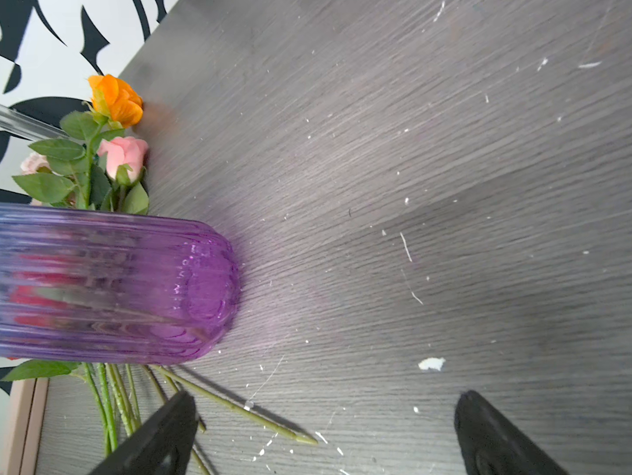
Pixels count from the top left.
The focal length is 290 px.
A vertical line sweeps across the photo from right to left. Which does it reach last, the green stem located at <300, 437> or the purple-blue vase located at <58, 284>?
The purple-blue vase
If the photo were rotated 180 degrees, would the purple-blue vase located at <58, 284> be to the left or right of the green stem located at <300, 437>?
Right
